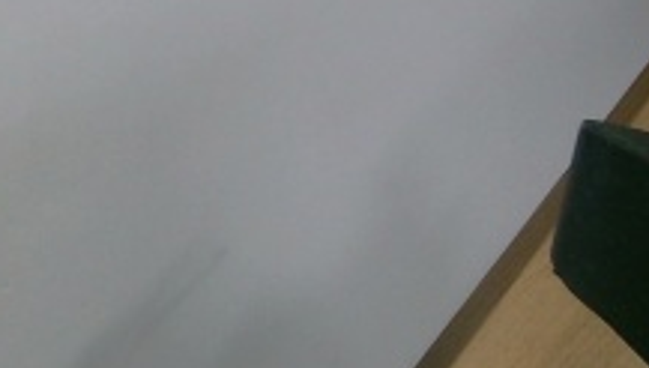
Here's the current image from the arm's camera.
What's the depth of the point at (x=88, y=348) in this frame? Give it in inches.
5.0 inches.
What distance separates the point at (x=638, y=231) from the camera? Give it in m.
0.088 metres.
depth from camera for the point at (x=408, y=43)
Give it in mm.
179 millimetres.
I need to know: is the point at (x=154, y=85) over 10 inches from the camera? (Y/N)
N.
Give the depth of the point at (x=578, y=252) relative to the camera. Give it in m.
0.099 metres.
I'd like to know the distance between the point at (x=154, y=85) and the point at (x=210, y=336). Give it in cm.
6.8 centimetres.
